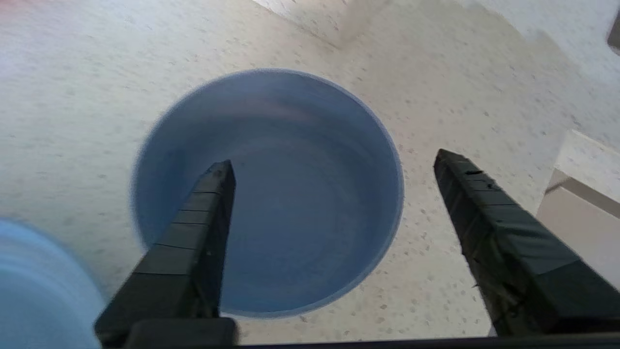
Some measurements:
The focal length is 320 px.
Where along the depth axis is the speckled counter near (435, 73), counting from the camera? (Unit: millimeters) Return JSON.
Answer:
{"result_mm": 254}
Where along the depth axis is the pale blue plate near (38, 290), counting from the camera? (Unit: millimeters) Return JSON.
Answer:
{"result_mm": 157}
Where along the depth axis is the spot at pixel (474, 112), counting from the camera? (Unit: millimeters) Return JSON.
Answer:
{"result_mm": 240}
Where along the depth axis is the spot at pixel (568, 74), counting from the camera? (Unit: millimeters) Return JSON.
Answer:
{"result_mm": 267}
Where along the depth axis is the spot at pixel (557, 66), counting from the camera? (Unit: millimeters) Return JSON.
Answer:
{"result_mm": 270}
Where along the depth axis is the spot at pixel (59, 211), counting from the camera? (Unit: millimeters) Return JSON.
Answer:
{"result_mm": 183}
